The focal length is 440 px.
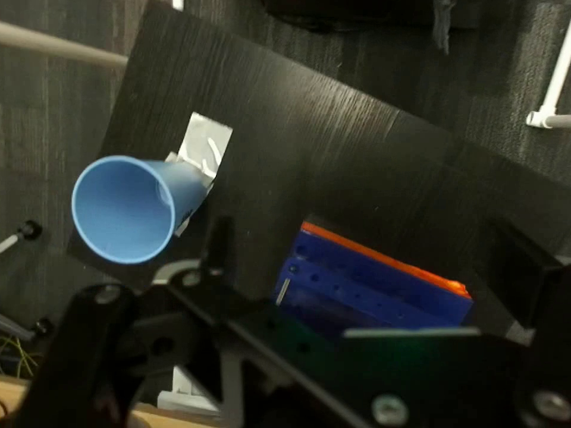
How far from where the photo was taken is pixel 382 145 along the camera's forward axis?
0.490 m

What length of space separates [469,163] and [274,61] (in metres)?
0.244

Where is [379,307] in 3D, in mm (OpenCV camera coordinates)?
(94, 94, 438)

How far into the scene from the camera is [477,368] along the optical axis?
3.33 inches

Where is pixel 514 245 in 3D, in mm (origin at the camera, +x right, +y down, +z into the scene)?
(71, 10, 135)

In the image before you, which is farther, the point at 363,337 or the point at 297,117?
the point at 297,117

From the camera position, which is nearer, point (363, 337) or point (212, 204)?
point (363, 337)

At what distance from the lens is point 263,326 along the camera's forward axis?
0.087 meters

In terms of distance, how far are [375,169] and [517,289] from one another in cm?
37.0

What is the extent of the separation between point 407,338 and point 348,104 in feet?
1.380

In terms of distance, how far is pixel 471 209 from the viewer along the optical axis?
1.612ft

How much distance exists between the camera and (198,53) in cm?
49.1

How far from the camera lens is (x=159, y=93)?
0.509 m

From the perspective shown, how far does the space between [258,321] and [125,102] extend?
1.621 ft

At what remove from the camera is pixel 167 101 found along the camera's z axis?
0.509 m

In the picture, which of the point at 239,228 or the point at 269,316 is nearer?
the point at 269,316

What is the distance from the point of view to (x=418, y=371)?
0.275ft
